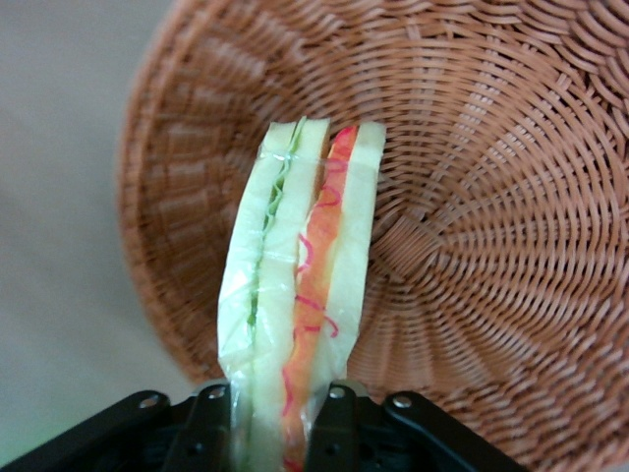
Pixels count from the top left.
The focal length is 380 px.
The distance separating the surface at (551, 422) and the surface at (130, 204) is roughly 252 mm.
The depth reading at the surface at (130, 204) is 192 mm.
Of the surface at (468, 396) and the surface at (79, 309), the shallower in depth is the surface at (468, 396).
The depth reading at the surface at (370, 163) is 142 mm.
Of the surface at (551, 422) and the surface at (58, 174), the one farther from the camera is the surface at (58, 174).
